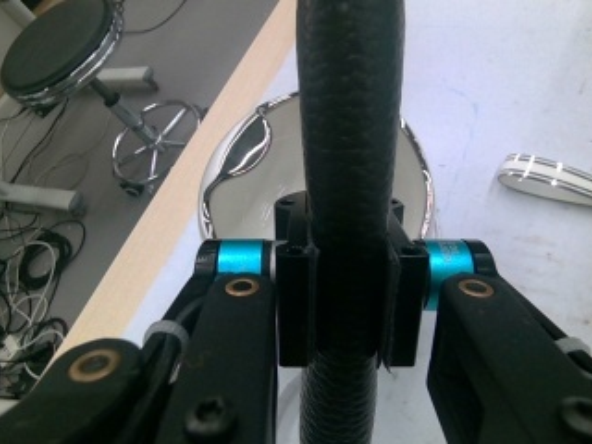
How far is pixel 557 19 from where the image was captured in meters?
0.327

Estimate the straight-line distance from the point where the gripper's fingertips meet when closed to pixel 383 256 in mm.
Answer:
28

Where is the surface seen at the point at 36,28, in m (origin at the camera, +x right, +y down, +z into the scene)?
(-0.627, -0.467, 0.968)

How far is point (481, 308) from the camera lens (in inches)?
2.68

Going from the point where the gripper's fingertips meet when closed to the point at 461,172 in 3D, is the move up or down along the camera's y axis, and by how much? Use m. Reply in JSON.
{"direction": "up", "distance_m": 0.043}

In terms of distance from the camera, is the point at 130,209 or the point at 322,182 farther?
the point at 130,209

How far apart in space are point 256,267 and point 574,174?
0.245 metres

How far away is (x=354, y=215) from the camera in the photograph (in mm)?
83

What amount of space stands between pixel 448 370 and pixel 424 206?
151 mm

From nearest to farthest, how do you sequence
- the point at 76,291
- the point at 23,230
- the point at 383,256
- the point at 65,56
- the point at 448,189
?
the point at 383,256 < the point at 448,189 < the point at 65,56 < the point at 76,291 < the point at 23,230

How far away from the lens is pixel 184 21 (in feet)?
5.691

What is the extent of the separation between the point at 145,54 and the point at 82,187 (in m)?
0.658

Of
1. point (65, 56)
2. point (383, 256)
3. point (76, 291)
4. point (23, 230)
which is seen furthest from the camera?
point (23, 230)

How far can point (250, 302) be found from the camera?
70mm

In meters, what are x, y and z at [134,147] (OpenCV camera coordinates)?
(-0.543, -0.251, 1.350)

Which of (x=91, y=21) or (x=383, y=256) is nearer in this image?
(x=383, y=256)

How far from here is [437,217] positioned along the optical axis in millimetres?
283

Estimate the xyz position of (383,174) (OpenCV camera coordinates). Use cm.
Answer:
(1.8, -1.0, 8.2)

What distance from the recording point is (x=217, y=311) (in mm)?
68

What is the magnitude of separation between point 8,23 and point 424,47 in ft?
5.501

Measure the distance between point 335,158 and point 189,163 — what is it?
1.178ft

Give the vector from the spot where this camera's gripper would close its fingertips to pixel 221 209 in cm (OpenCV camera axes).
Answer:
(-5.2, -1.4, 10.8)

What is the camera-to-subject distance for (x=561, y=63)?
30.6 centimetres

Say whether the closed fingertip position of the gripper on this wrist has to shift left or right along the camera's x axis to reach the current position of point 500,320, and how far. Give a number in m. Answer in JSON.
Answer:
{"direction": "right", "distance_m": 0.023}

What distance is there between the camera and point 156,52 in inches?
66.47

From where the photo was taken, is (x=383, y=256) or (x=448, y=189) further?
(x=448, y=189)

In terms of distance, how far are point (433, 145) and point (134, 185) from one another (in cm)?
115.4
